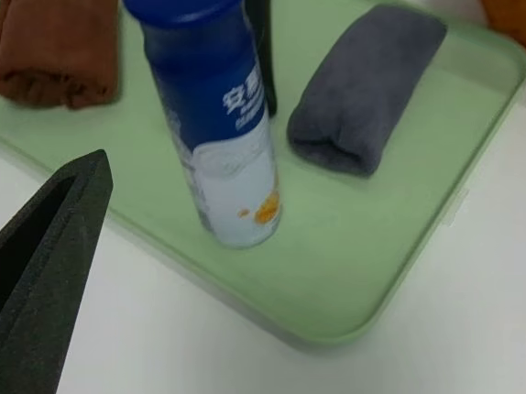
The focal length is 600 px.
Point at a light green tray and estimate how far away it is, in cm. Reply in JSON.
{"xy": [318, 279], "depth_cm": 34.9}
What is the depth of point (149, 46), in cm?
23.3
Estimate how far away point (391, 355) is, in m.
0.320
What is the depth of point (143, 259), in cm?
36.5
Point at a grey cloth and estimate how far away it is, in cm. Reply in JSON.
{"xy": [363, 83], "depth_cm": 36.2}
